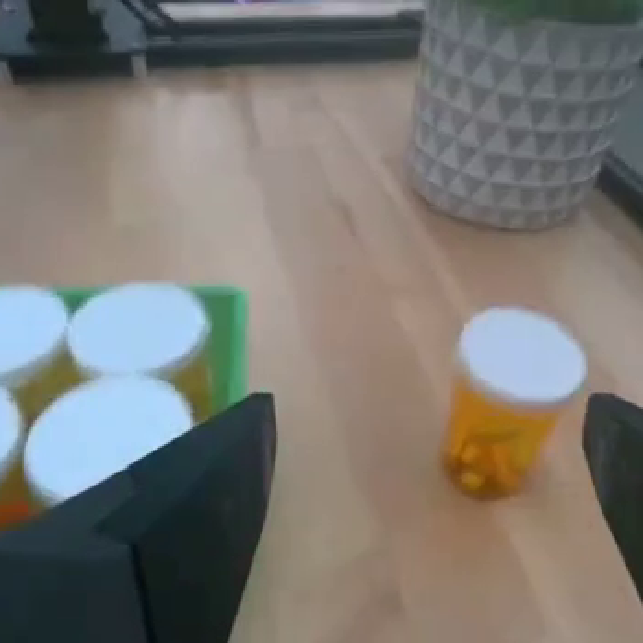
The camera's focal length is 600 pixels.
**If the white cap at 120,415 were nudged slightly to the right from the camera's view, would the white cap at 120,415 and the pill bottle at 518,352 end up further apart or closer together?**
Closer together.

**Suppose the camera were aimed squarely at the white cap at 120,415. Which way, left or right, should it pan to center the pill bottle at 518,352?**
Right.

